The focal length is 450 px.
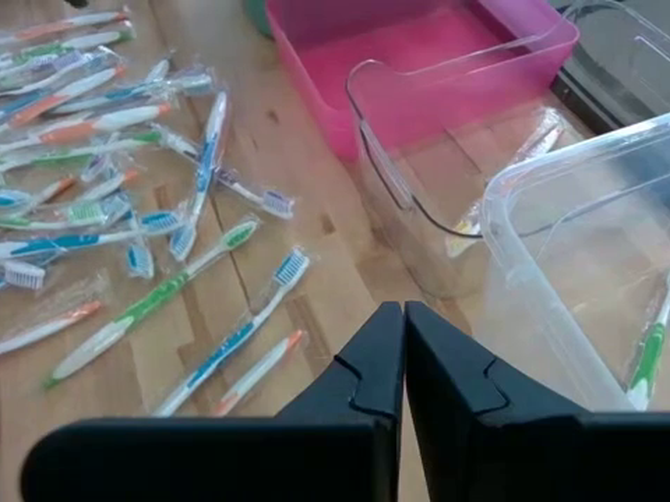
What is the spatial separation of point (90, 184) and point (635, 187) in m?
0.427

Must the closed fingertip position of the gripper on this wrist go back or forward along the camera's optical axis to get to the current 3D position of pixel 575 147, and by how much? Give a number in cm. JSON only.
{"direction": "forward", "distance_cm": 10.7}

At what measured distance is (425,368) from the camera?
0.084m

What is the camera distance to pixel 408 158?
1.371ft

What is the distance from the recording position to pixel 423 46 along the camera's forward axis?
49.9 cm

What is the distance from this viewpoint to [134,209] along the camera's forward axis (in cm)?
40.0

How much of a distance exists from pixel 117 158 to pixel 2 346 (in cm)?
18.3

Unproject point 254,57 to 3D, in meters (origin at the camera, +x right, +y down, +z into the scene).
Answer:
(-0.087, -0.212, 0.503)

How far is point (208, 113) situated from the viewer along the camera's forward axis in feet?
1.510

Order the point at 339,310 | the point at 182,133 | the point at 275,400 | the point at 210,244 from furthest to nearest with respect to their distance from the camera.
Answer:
the point at 182,133
the point at 210,244
the point at 339,310
the point at 275,400

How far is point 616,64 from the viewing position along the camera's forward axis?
1.245ft

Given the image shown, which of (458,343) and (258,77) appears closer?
(458,343)

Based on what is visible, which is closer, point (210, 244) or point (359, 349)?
point (359, 349)

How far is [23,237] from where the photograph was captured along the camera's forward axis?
0.386 m

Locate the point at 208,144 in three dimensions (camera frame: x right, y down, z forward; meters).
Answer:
(-0.114, -0.097, 0.421)

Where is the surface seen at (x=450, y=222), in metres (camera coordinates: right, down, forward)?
(0.098, -0.024, 0.379)

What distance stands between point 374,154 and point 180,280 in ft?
0.591

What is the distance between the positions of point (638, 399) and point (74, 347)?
0.394 meters

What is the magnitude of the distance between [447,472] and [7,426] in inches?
13.57

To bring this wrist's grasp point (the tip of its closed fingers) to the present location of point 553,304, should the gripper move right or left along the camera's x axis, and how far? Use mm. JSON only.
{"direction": "right", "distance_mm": 73}

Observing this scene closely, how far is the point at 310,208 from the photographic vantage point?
1.296 ft

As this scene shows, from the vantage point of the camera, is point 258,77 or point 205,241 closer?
point 205,241

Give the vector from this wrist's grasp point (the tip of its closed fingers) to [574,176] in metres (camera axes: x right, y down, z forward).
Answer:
(0.105, -0.056, 0.116)

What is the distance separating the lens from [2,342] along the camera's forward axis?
339mm

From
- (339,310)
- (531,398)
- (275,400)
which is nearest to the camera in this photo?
(531,398)

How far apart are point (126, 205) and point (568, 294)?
36.8cm

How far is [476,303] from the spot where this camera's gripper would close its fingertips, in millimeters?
251
